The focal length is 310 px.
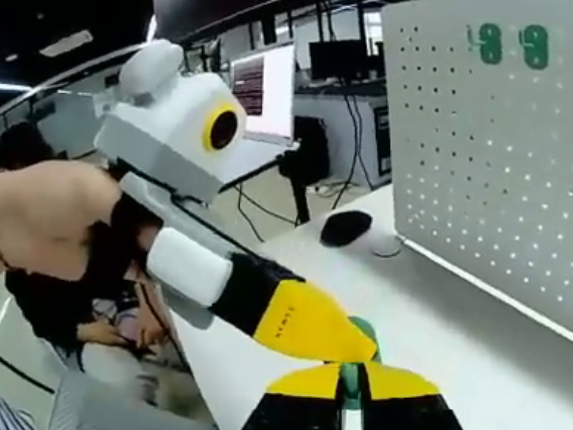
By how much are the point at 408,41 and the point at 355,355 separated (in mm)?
368

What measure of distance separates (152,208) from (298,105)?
2942mm

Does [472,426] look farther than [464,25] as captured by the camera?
No

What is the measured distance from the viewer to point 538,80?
7.78 inches

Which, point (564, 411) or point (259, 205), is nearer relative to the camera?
point (564, 411)

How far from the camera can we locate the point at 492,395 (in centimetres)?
22.7

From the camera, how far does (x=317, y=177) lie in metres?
2.693

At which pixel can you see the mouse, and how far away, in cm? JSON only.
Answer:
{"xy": [345, 227], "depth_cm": 55.5}

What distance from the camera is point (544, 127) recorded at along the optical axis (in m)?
0.211

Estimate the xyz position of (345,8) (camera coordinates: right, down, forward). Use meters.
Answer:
(0.736, -3.144, 3.910)

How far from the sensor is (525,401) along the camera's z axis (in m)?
0.203

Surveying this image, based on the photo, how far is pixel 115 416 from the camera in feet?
0.691

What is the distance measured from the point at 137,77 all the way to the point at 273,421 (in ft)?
0.528

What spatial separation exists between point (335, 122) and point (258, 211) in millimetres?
943

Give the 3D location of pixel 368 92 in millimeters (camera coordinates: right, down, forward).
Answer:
(620, -978, 2261)

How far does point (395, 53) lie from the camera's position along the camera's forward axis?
1.161ft

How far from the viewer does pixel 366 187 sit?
8.018ft
